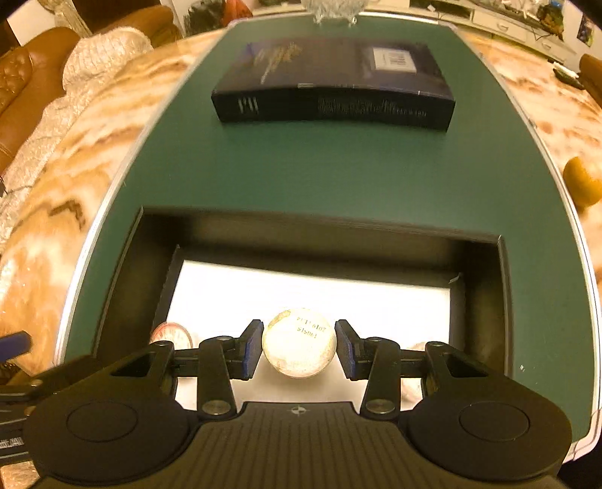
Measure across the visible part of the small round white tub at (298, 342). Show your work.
Actual size ≈ 3.5 cm
Edge pixels: (296, 308), (302, 378)
Size in the image = √((302 - 296)² + (378 - 308)²) = 70 px
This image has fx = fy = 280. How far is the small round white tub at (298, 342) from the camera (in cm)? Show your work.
Distance from the camera = focal length × actual size / size in the image = 280 × 3.5 / 70 = 14.0 cm
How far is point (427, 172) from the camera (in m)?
0.246
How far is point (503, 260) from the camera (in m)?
0.142
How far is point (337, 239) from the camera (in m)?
0.184
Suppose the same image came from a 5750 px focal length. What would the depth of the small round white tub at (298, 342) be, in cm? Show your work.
Distance from the camera = focal length × actual size / size in the image = 5750 × 3.5 / 70 = 287.5 cm
